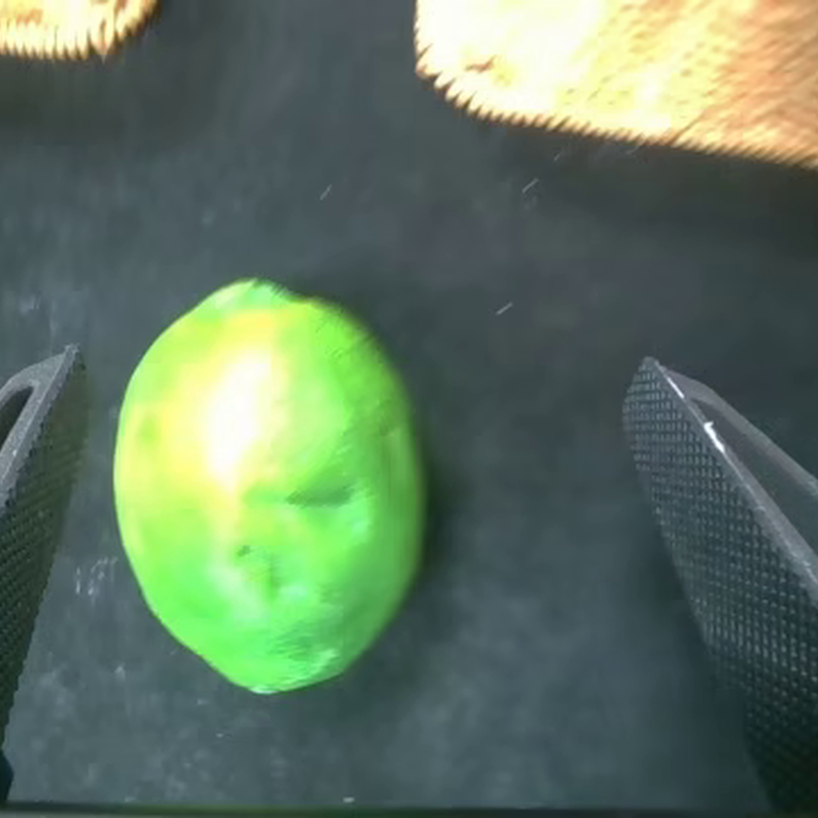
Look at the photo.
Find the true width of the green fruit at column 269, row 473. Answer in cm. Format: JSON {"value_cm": 6.0}
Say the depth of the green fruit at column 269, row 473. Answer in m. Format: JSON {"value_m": 0.131}
